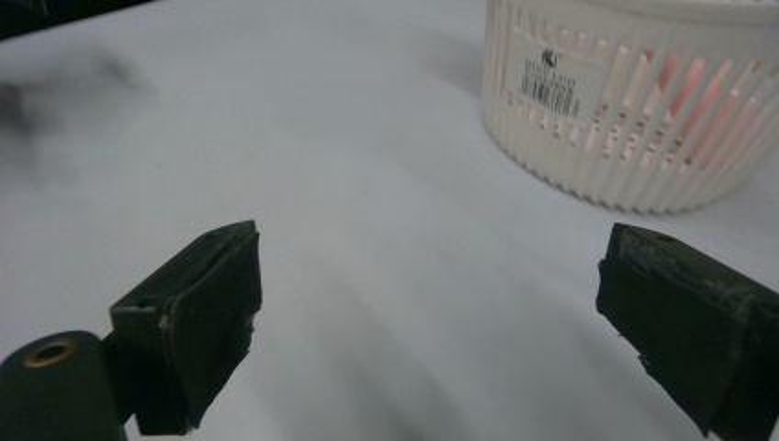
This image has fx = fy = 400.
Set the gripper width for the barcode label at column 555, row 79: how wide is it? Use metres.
0.03 m.
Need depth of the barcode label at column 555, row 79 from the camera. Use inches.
7 in.
